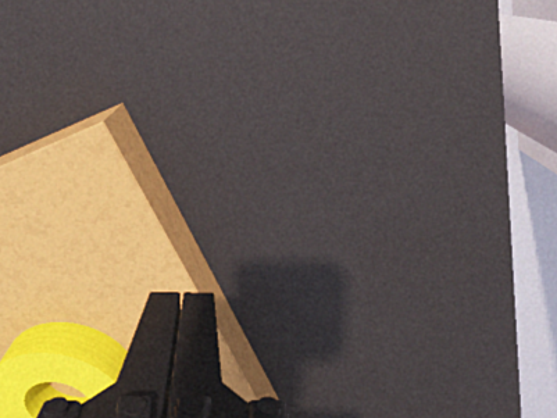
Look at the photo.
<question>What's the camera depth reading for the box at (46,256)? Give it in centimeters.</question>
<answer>17.9 centimeters.</answer>
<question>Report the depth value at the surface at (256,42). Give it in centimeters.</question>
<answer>17.2 centimeters.</answer>
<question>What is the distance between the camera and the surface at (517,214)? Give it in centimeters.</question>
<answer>97.2 centimeters.</answer>
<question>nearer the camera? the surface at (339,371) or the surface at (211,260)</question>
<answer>The surface at (211,260).</answer>
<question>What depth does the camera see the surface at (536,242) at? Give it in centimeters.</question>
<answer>100.4 centimeters.</answer>
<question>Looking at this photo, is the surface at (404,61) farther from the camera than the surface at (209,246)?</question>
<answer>No.</answer>
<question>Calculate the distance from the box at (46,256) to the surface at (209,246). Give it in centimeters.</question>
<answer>7.3 centimeters.</answer>
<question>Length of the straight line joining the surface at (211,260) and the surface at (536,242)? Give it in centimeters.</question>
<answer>96.5 centimeters.</answer>
